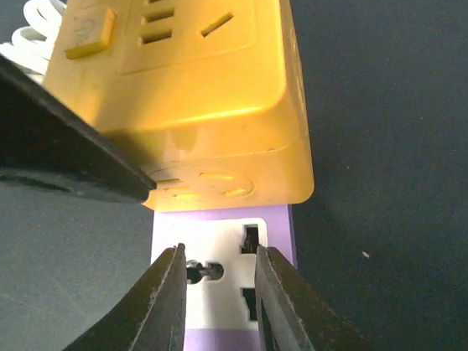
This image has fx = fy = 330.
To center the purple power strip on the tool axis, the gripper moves 0.8 inches to the right and 0.1 inches up.
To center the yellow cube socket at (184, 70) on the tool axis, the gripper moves 0.3 inches to the left and 2.3 inches up.
